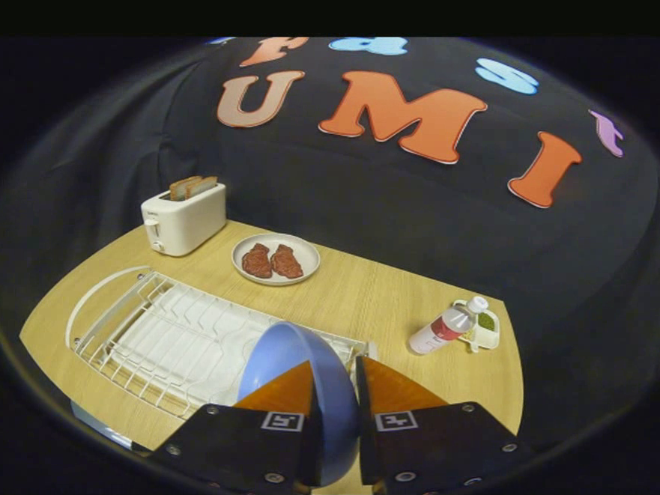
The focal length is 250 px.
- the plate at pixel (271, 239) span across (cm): 20.1
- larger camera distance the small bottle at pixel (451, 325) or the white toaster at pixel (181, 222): white toaster
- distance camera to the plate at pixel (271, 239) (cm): 58.5
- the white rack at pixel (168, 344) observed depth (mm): 328
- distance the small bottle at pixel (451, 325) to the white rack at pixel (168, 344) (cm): 47.3
